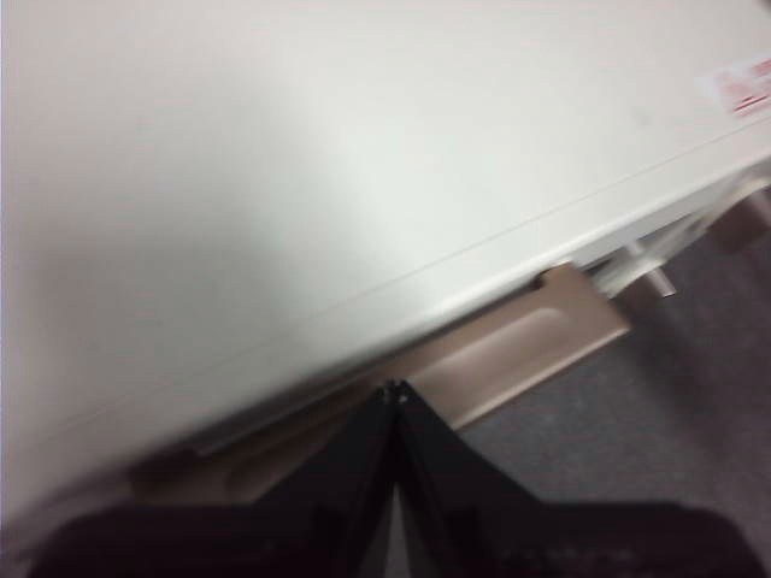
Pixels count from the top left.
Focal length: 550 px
(1) Robot, is the handle at (518, 355) under 9 cm from your finger tips? Reply YES or NO.
Solution: YES.
